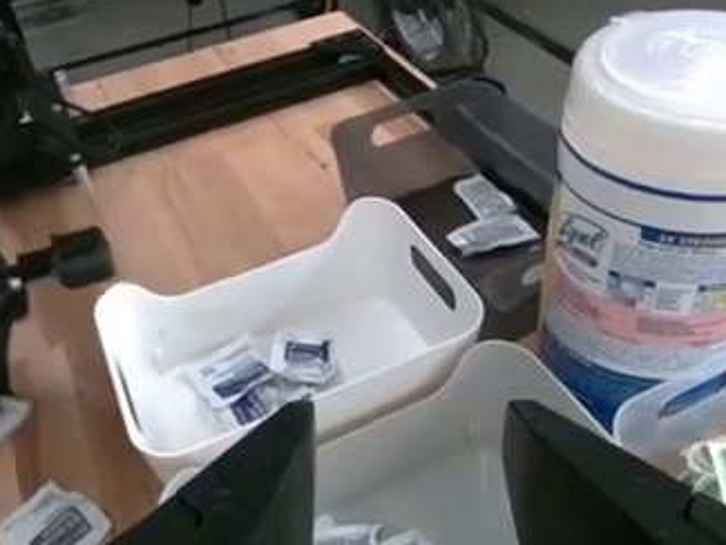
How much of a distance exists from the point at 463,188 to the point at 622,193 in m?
0.296

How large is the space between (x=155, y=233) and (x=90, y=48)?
2.708 m

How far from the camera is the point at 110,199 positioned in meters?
0.635

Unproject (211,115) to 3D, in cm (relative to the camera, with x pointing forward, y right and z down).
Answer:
(71.2, -14.9, -15.3)

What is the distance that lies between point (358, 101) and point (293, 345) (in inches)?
13.27

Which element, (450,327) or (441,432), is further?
(450,327)

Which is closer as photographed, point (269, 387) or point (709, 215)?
point (709, 215)

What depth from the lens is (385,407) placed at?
0.366m

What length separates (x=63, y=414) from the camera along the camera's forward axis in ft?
1.499

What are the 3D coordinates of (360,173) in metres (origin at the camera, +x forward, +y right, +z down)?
(0.556, -0.002, -0.075)

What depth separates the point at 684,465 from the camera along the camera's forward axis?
37.6cm

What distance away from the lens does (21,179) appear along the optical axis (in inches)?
25.58

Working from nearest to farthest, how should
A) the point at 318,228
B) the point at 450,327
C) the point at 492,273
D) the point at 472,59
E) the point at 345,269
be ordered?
1. the point at 450,327
2. the point at 345,269
3. the point at 492,273
4. the point at 318,228
5. the point at 472,59

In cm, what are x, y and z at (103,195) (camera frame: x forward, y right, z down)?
(64.1, -23.1, -6.8)

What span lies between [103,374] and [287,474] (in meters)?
0.438

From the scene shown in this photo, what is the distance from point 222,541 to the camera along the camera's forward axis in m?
0.063

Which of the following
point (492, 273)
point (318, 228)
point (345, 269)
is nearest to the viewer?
point (345, 269)

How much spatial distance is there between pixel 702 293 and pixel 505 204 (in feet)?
0.859

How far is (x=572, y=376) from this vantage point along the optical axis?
1.257 feet

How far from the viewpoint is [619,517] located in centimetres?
6.9

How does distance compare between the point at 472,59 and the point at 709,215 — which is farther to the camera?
the point at 472,59

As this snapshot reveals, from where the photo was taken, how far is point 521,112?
21.82 inches

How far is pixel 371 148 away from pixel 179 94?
28.6cm
